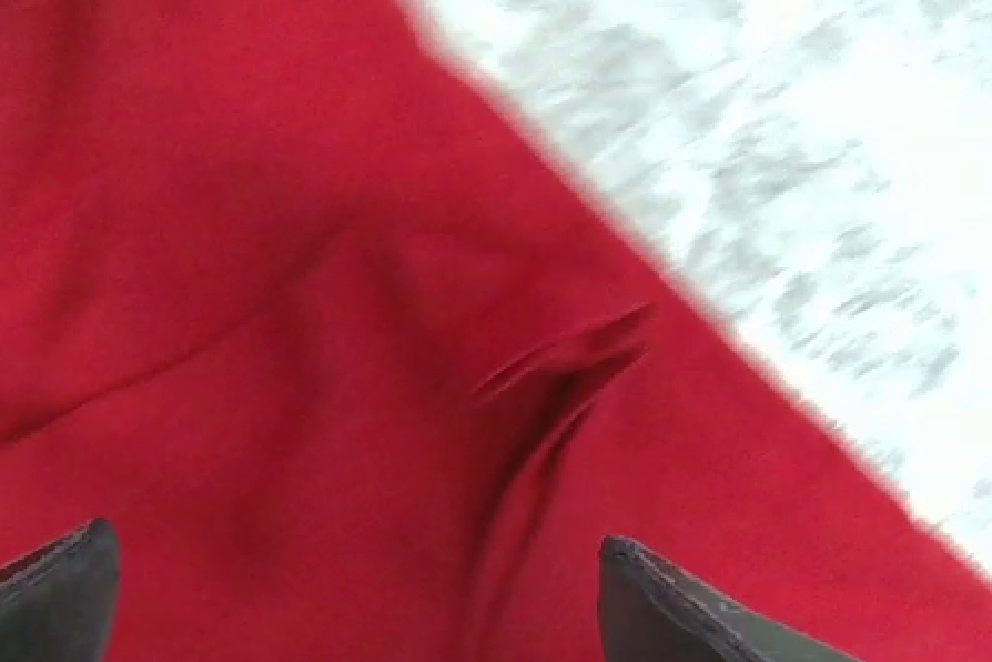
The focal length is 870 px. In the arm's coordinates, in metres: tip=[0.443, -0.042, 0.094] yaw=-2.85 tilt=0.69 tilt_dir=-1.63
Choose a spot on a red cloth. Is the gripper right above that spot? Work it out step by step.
Red cloth: pixel (211, 276)
Going straight down, the gripper lands at: (285, 445)
Error right in the image: about -0.017 m
Error up in the image: about 0.044 m
Image right, in the arm's axes = (cos(yaw), sin(yaw)) = (cos(-2.85), sin(-2.85)) = (-0.958, -0.287)
Image up, in the arm's axes = (-sin(yaw), cos(yaw)) = (0.287, -0.958)
Move = error right * image right + error up * image up = -0.017 * (-0.958, -0.287) + 0.044 * (0.287, -0.958) = (0.029, -0.037) m
Target = tip + move = (0.443, -0.042) + (0.029, -0.037) = (0.472, -0.079) m
Distance to move = sqrt(0.029^2 + (-0.037)^2) = 0.047 m
Lined up (within 0.02 m)? 0.047 >= 0.02, so no
